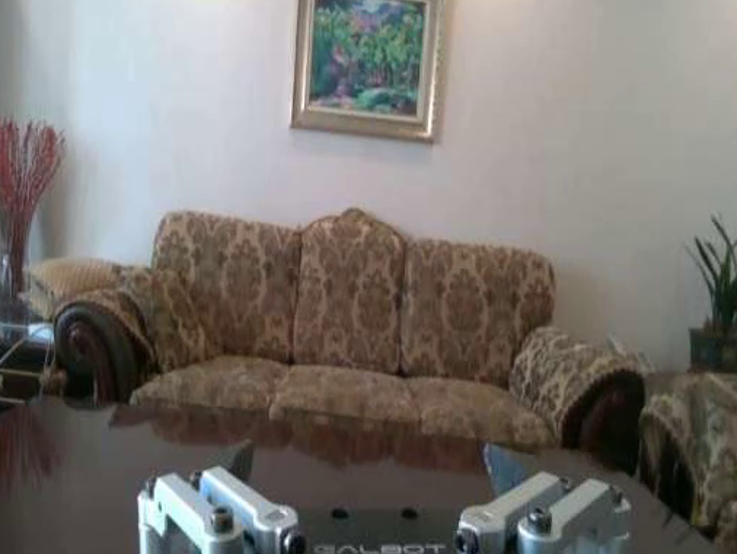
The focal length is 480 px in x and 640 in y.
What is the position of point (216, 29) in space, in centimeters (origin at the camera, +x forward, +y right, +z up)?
(255.4, -83.2, 100.5)

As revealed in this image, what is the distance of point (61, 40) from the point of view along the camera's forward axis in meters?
2.529

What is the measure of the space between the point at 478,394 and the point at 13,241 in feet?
7.890

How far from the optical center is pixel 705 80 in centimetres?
266.2

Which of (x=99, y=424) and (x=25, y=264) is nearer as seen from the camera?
(x=99, y=424)

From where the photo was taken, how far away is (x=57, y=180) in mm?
2551

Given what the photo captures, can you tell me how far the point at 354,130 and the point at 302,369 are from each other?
3.462 ft

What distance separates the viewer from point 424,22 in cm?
256.9

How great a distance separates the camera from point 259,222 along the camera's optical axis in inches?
102.37

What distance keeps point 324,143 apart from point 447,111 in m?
0.683

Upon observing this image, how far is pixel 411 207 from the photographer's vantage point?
2.630 meters

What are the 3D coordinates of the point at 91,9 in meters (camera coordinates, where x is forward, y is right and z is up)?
(2.529, -1.527, 1.101)

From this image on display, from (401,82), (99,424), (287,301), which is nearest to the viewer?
(99,424)

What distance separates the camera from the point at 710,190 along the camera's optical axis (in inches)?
105.60

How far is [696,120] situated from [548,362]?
151.8cm

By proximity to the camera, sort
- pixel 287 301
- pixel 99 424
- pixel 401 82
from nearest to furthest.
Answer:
pixel 99 424 < pixel 287 301 < pixel 401 82

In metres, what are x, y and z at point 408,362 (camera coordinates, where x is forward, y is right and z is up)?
(2.283, 0.186, -0.308)

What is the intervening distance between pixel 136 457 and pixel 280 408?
689 millimetres

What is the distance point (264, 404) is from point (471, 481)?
0.878 m

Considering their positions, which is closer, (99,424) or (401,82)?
(99,424)

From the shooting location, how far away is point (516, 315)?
7.625ft

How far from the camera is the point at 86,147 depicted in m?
2.551
